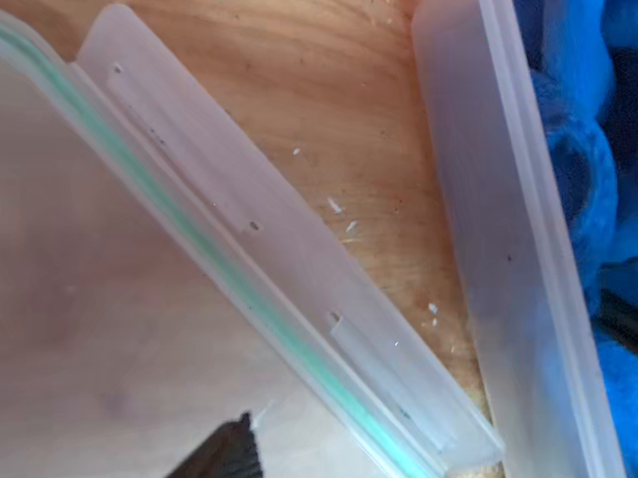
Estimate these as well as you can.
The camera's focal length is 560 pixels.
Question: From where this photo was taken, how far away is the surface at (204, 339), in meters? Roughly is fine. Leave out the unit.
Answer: 0.16

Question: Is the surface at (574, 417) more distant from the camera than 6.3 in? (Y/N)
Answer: N

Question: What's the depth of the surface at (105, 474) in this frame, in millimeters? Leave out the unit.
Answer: 157

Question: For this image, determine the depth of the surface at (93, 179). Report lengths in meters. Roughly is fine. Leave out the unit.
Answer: 0.16

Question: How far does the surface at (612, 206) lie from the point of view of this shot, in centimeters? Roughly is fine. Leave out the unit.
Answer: 12

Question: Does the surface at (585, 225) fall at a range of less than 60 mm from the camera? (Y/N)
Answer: N

